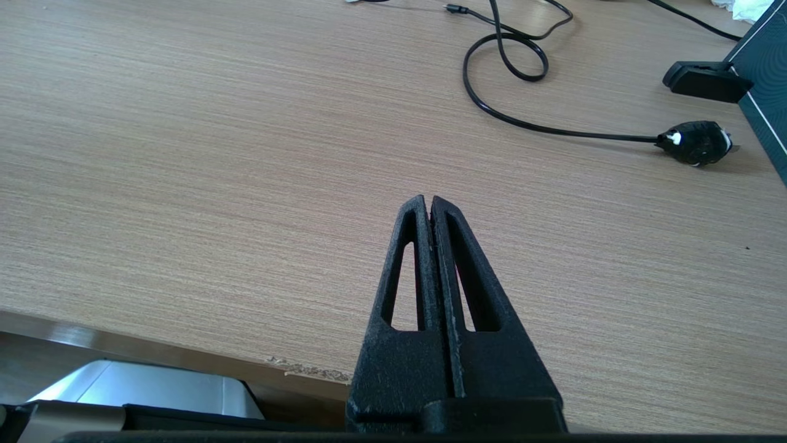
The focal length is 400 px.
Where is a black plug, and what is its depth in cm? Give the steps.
Position in the image: (695, 140)
Opposite edges: (688, 121), (699, 166)
Size in the image = √((699 − 688)² + (166 − 121)²) = 46 px
True size ≈ 3.5 cm
Distance = focal length × true size / size in the image = 400 × 3.5 / 46 = 30.4 cm
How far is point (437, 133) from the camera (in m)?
0.293
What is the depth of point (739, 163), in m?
0.305
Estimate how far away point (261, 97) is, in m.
0.299
